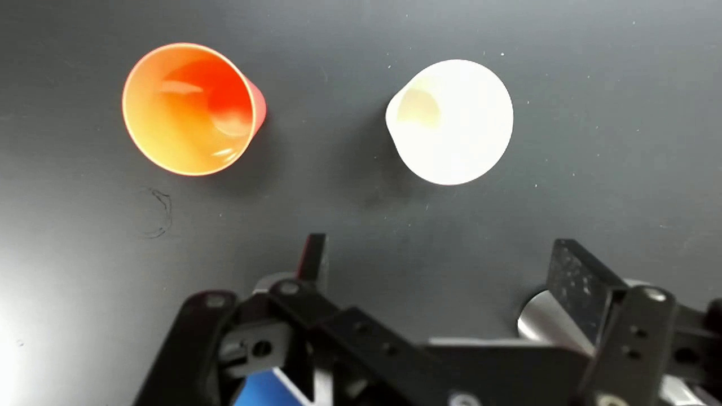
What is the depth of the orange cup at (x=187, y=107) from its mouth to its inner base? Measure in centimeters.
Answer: 14
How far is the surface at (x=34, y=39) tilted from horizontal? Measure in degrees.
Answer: 0
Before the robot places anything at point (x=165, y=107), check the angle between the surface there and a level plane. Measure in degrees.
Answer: 88
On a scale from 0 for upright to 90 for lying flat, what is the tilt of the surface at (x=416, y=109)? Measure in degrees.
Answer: 88
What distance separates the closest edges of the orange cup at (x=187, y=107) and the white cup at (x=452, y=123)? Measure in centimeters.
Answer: 12
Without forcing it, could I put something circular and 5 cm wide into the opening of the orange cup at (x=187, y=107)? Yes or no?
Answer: yes
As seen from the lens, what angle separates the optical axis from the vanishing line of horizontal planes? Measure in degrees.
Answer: 76
